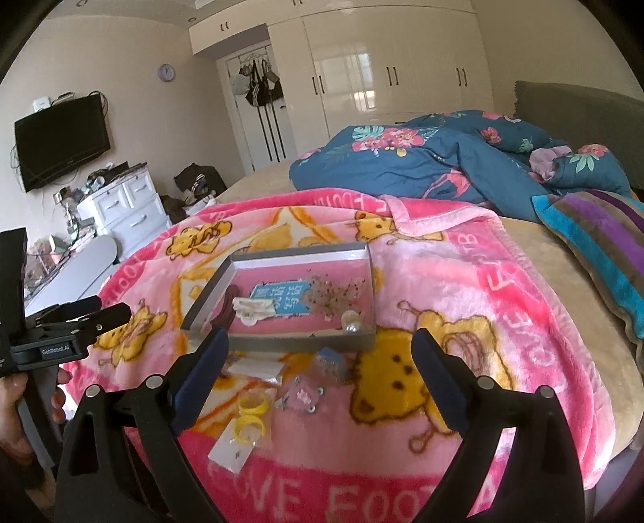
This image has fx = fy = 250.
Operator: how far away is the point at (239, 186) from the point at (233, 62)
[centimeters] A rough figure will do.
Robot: ~271 centimetres.
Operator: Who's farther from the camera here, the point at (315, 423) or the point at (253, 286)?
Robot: The point at (253, 286).
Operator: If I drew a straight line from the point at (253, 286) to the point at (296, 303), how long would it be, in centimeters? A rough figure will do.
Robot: ~11 centimetres.
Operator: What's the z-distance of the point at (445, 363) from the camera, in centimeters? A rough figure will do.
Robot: ~8 centimetres.
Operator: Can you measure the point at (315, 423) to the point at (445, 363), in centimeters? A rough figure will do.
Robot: ~21 centimetres.
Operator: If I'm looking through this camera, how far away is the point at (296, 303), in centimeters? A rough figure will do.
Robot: ~41 centimetres.
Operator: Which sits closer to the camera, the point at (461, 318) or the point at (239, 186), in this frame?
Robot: The point at (461, 318).
